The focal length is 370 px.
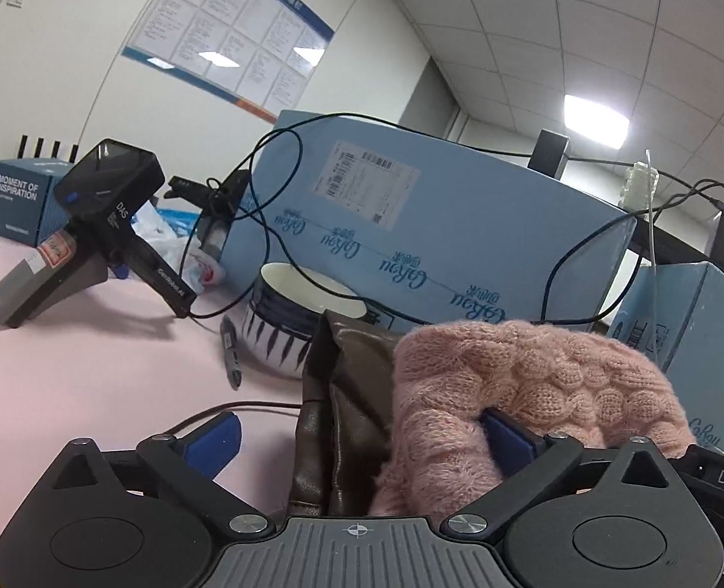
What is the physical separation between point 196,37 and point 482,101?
2949 mm

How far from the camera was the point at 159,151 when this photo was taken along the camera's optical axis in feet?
5.143

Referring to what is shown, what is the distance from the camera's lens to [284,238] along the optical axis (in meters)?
0.458

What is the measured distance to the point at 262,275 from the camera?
0.335 metres

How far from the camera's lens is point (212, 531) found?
5.7 cm

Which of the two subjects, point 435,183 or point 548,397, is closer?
point 548,397

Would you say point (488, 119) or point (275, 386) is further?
point (488, 119)

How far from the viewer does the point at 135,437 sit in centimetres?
18.0

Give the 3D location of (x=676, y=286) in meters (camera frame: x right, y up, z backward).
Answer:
(0.281, 0.015, -0.246)

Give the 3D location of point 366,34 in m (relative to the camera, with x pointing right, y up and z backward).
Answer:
(0.033, 1.875, -2.210)

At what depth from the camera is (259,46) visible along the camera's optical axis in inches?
66.47

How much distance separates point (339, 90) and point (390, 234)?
238.7 cm

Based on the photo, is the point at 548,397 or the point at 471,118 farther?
the point at 471,118

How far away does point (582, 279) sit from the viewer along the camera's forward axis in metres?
0.278

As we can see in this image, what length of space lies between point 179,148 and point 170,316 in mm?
1691

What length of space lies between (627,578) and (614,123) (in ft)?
11.090

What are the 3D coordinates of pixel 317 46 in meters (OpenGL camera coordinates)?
(-0.272, 1.577, -1.975)

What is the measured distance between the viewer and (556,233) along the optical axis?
29.4cm

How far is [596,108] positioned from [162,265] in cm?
322.6

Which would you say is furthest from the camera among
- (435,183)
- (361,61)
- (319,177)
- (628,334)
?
(361,61)

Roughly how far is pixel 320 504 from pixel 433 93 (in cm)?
378.3

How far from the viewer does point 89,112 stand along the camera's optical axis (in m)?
1.166

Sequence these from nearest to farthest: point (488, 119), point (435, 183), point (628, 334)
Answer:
point (628, 334), point (435, 183), point (488, 119)
